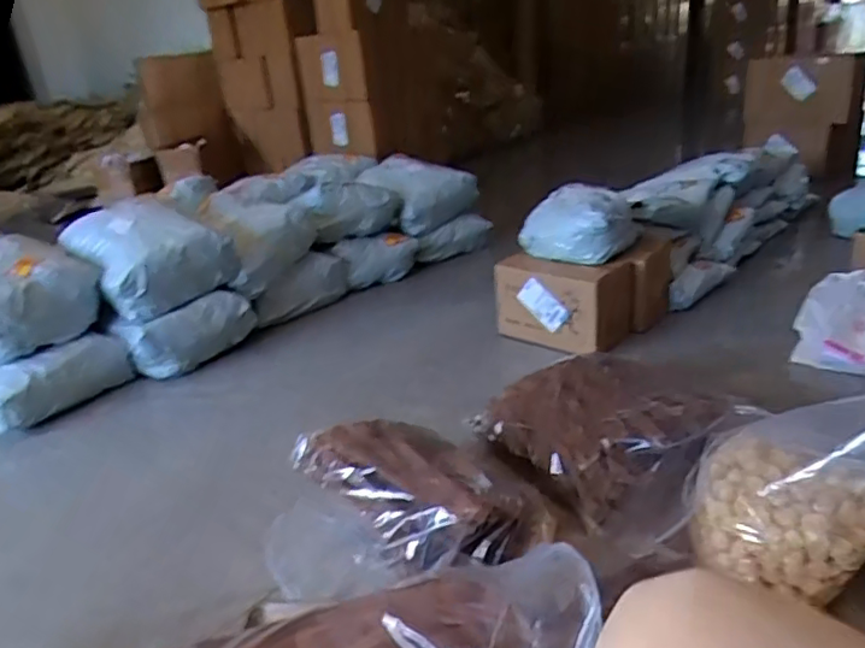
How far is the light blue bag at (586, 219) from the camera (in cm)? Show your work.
Endpoints: (518, 233), (640, 233)
Real span ~ 29.8 cm
Span in pixels = 640 - 518 = 122 px
Focal length ~ 680 px
Distance = focal length * real span / span in pixels = 680 * 29.8 / 122 = 166.1 cm
